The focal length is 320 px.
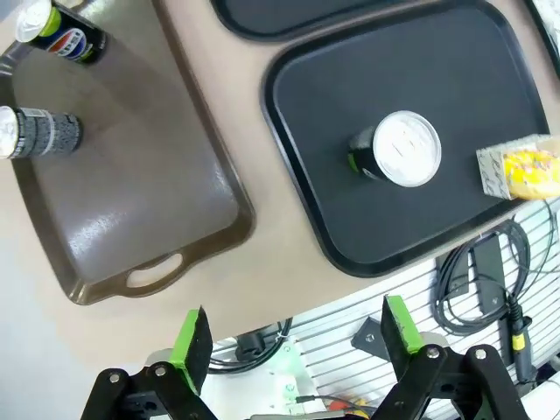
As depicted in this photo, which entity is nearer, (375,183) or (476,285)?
(375,183)

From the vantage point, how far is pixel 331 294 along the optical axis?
1.190 ft

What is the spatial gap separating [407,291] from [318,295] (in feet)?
0.792

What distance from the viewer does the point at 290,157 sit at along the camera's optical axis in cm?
32.6

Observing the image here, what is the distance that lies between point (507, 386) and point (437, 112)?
320 millimetres

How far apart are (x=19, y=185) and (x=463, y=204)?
57.0 cm

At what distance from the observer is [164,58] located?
0.301 metres

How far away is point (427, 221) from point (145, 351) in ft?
1.325

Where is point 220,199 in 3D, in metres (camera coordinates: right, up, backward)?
(-0.072, 0.028, -0.337)

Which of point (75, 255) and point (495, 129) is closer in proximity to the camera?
point (495, 129)

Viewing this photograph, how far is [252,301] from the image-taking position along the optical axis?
0.365 metres

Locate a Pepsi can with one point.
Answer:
[61, 33]

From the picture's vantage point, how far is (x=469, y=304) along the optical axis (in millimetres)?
527

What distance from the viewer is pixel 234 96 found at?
1.027 feet

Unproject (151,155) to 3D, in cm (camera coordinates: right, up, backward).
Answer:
(-15.0, 7.9, -32.6)

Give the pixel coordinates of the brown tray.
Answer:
[132,220]

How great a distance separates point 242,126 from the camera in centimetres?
32.0

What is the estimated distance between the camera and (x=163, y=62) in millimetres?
302

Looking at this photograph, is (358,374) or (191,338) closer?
(191,338)

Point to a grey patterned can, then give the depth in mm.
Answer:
(39,133), 240 mm
